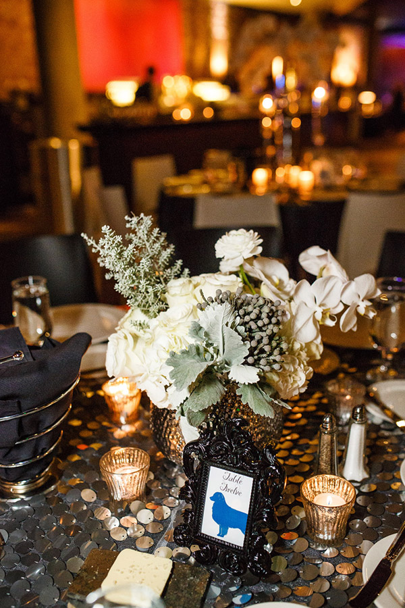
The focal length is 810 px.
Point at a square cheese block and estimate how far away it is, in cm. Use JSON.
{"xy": [137, 573], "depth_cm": 90.5}
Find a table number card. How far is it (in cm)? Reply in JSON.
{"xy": [229, 499], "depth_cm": 92.4}
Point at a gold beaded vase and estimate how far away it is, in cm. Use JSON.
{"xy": [215, 418], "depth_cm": 97.8}
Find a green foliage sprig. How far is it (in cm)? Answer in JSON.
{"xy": [138, 263], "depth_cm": 104.2}
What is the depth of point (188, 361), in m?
0.928
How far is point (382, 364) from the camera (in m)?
1.365
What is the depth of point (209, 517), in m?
0.933
